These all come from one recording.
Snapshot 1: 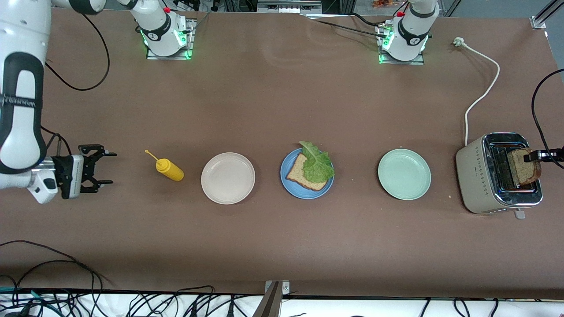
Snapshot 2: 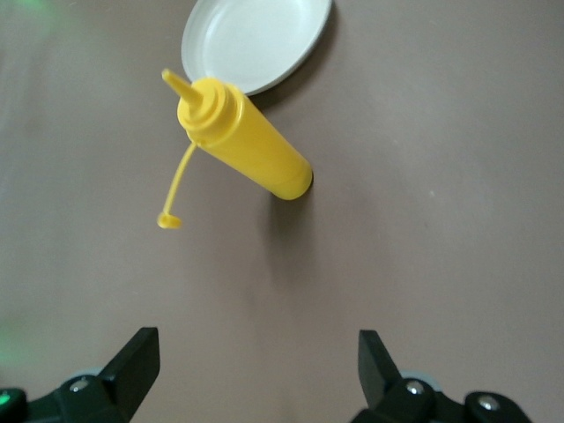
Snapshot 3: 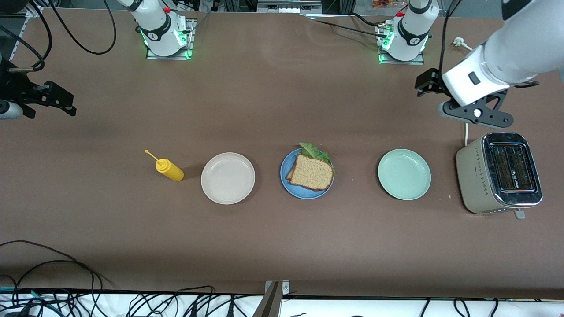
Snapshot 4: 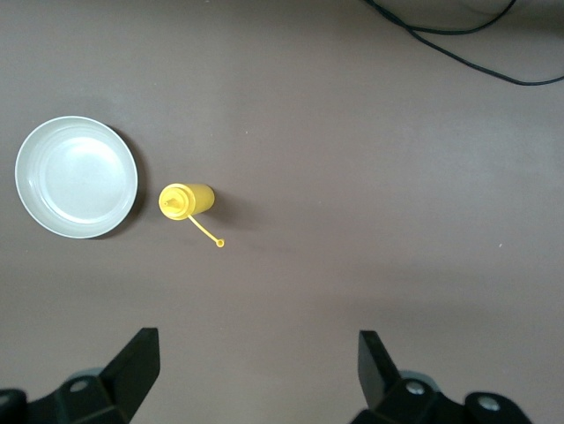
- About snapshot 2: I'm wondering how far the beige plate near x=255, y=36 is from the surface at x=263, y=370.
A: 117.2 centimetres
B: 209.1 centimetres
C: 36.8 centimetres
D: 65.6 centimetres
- C
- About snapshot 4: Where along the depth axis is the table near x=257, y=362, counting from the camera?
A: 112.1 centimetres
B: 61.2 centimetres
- B
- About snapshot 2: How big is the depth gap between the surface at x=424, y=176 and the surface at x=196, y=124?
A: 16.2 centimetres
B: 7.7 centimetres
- B
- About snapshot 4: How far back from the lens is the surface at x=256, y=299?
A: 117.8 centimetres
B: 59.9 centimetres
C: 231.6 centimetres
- B
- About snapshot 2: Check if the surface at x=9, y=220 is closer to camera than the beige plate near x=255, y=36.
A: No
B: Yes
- A
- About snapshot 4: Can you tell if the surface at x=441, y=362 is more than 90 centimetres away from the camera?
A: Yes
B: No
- B
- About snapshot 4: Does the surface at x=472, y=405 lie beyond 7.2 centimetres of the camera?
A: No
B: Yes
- B
